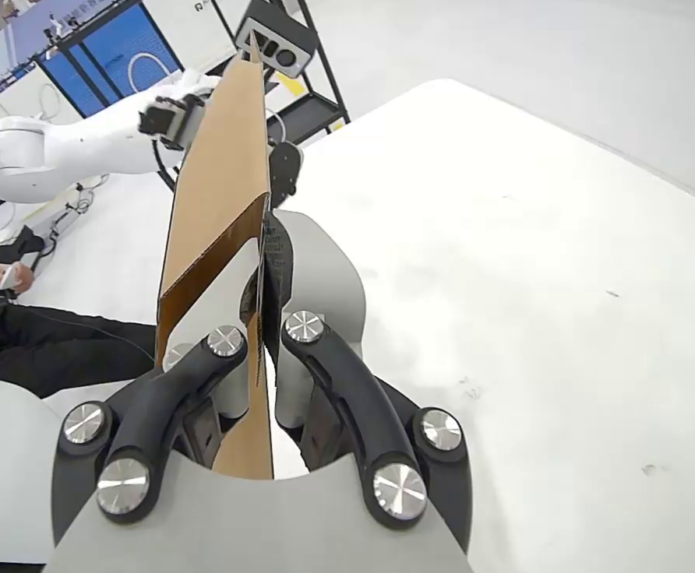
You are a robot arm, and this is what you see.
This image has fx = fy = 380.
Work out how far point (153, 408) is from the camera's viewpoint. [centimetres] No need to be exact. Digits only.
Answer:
7
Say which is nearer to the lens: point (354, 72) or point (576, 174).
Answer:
point (576, 174)
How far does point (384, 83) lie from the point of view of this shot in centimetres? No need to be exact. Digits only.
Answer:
229
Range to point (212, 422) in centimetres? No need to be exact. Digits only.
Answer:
8
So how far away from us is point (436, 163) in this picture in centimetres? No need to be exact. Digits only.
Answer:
60
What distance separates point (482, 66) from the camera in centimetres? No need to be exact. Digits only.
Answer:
203
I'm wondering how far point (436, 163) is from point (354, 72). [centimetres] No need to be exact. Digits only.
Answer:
233
